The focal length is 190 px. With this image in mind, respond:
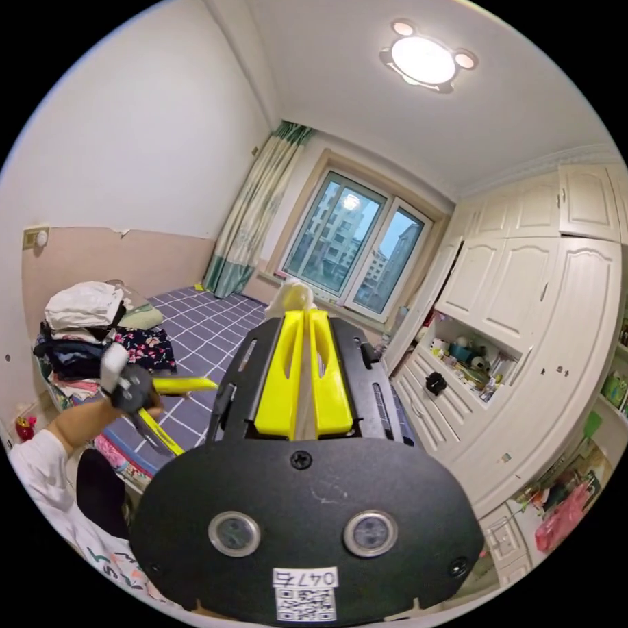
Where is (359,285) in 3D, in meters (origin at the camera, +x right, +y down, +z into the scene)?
(0.862, -0.537, 3.583)

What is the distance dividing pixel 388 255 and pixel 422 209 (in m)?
1.15

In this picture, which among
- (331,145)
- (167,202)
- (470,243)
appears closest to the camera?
(167,202)

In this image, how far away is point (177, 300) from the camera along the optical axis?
238.4 centimetres

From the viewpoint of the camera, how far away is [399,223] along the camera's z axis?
3200 millimetres

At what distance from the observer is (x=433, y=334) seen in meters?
2.42

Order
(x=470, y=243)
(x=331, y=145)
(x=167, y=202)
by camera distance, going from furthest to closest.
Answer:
1. (x=331, y=145)
2. (x=470, y=243)
3. (x=167, y=202)

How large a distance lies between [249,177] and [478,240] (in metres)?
3.64

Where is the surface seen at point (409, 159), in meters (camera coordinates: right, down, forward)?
(1.614, -2.626, 2.412)

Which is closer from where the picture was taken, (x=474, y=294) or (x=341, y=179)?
(x=474, y=294)

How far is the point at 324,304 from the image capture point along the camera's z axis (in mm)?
3413

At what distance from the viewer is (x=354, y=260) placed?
3.52 m

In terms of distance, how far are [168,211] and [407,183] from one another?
12.015ft

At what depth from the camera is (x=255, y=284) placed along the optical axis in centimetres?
351.3

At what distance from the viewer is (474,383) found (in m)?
1.56

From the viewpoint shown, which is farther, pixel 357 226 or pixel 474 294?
pixel 357 226

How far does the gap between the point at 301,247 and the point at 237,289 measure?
1440 mm

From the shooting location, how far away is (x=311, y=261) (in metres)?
3.60

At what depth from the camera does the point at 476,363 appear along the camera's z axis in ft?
5.95

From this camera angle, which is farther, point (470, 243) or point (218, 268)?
point (218, 268)

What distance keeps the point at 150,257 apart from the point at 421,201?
169.27 inches

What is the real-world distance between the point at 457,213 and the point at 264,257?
359.0cm

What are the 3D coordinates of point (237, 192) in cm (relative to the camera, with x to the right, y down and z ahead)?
(-132.6, -209.3, 278.2)
